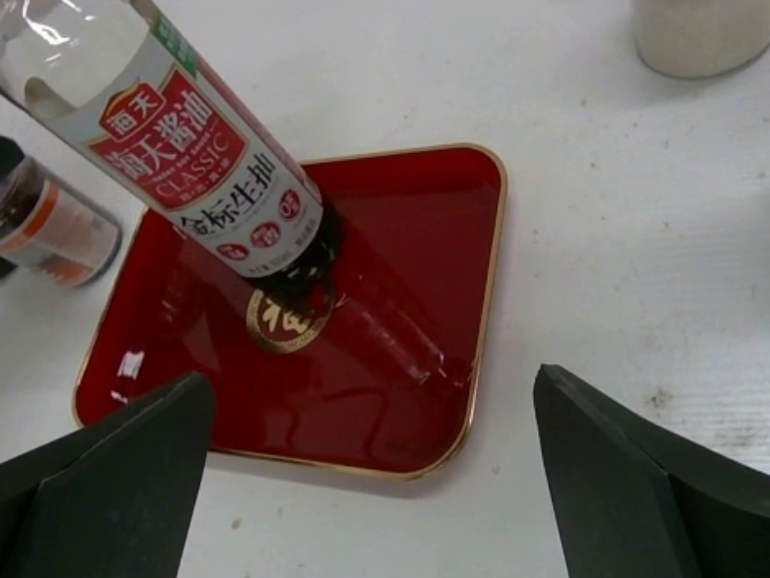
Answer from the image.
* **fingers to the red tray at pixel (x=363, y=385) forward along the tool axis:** 3.4 in
